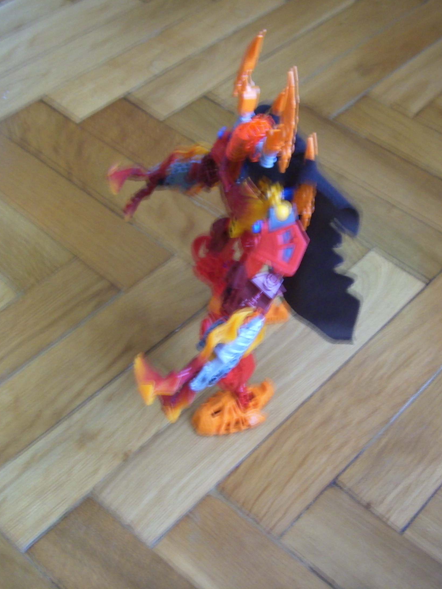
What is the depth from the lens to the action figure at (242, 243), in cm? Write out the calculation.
Opposite edges: (264, 32), (199, 434)
Physical span parallel to the image plane ≈ 23.5 cm
Apparent span = √((264 - 199)² + (434 - 32)²) = 407 px
Focal length ≈ 760 px
Distance from the camera = focal length × physical span / apparent span = 760 × 23.5 / 407 = 43.9 cm
